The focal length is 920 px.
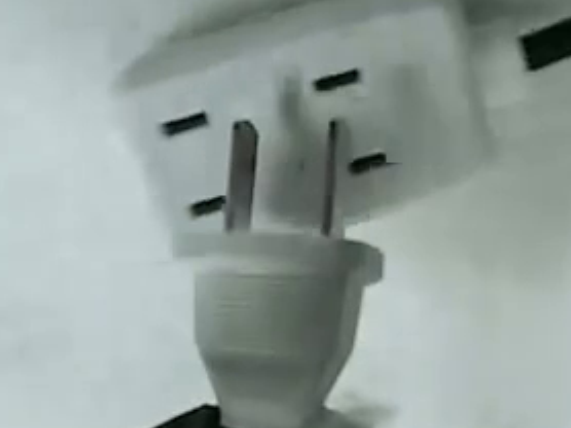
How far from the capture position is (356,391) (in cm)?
16.9

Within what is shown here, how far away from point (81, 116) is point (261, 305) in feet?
0.165

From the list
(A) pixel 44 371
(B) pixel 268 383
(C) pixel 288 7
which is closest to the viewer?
(B) pixel 268 383

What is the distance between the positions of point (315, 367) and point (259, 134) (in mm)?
35

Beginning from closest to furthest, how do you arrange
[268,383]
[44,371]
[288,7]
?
[268,383], [288,7], [44,371]

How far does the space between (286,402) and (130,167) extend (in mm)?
52

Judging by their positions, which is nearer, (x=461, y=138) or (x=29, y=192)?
(x=461, y=138)

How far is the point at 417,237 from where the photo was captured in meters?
0.156

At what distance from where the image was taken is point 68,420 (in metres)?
0.172

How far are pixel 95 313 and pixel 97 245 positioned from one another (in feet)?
0.044

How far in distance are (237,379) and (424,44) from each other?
0.169 feet

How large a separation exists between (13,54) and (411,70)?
0.061 meters

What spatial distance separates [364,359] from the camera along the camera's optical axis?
16.6 centimetres

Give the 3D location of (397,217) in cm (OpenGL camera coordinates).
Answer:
(1.9, -0.1, -15.5)

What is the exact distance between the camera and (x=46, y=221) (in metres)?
0.155

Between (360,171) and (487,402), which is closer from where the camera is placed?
(360,171)

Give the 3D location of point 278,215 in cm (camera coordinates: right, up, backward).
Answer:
(-0.1, 0.0, -13.7)

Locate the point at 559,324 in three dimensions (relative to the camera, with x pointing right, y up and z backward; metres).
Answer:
(0.048, -0.019, -0.162)

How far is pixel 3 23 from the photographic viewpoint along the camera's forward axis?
14.2 cm

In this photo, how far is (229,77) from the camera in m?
0.130

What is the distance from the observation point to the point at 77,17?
141 millimetres

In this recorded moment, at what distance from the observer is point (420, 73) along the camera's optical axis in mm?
129
